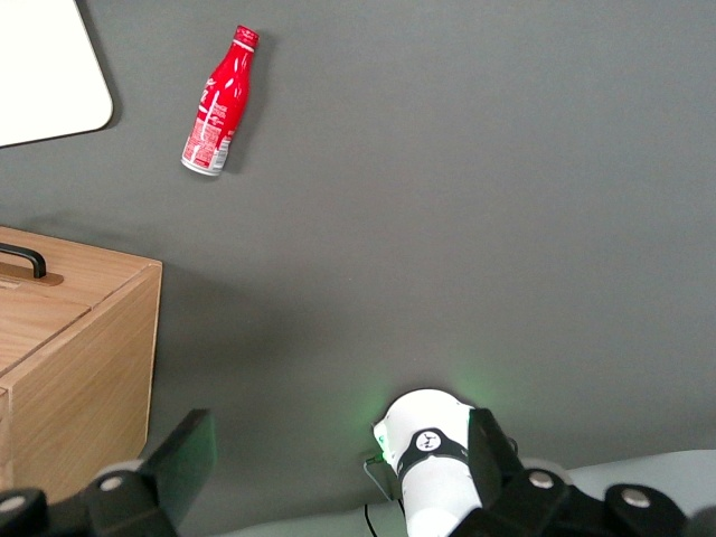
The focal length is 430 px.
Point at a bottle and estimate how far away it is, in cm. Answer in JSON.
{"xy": [218, 103], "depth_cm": 53.1}
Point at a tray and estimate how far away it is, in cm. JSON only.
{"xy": [45, 67], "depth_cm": 55.5}
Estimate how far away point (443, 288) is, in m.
0.686
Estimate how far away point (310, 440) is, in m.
0.783
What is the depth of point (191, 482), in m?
0.123
